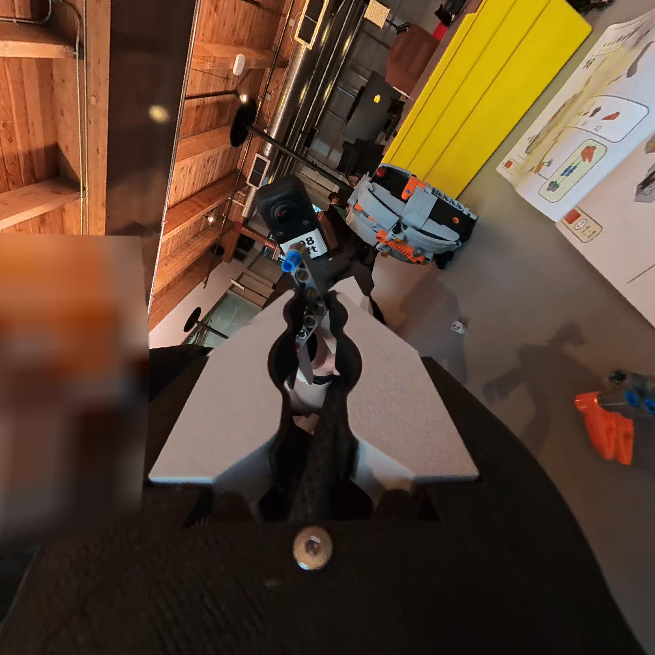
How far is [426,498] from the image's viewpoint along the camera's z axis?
2.46 inches

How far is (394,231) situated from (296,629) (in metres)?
0.32

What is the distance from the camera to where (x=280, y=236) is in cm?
29.7

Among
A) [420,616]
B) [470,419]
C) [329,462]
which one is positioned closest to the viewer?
[420,616]

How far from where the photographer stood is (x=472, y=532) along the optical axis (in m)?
0.06

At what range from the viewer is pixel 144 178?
3.21 metres

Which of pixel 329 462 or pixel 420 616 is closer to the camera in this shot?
pixel 420 616

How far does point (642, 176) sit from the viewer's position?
0.500 feet

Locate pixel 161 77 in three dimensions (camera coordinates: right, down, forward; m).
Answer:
(-1.347, -2.030, 2.562)

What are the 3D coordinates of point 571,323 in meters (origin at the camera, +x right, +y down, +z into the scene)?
(0.117, -0.002, 0.160)

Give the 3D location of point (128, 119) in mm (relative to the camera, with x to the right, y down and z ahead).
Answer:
(-1770, -1860, 2812)

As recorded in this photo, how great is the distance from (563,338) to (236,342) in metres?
0.15

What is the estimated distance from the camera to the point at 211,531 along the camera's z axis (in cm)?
5.2

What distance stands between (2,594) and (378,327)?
1.336 feet

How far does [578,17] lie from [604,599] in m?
0.45

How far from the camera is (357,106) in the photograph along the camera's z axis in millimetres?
4925

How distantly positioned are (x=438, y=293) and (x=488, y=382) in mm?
148

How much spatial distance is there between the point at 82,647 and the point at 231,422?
0.130ft

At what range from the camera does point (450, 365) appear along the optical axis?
0.24 m

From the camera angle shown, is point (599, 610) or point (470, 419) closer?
point (599, 610)

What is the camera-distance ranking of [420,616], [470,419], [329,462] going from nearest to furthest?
1. [420,616]
2. [470,419]
3. [329,462]

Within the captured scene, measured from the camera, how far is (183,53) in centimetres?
243.6

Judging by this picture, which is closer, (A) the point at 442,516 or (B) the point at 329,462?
(A) the point at 442,516
